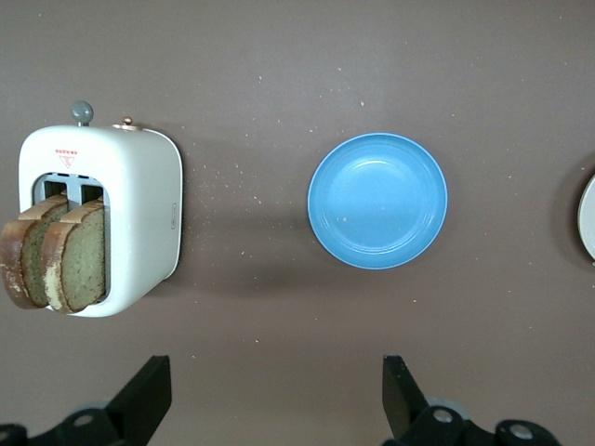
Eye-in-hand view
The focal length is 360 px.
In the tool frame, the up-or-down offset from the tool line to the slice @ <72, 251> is 22mm up.
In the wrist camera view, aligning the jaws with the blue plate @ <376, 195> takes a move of 122mm right and 76mm up.
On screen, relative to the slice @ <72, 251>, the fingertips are lower.
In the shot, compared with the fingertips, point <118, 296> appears higher.
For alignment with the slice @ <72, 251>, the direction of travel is left.
